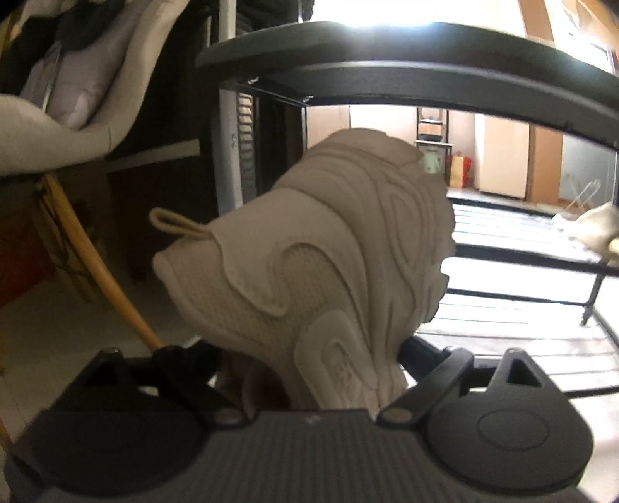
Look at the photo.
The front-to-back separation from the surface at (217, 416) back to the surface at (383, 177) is 2.0 inches.
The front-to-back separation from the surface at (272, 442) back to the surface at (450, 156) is 94.9 inches.
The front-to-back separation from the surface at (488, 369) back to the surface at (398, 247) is 1.1 inches.
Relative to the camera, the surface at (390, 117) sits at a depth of 100.3 inches.
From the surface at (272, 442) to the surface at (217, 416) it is 0.6 inches.
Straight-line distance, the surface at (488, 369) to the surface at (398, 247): 2.3 inches.
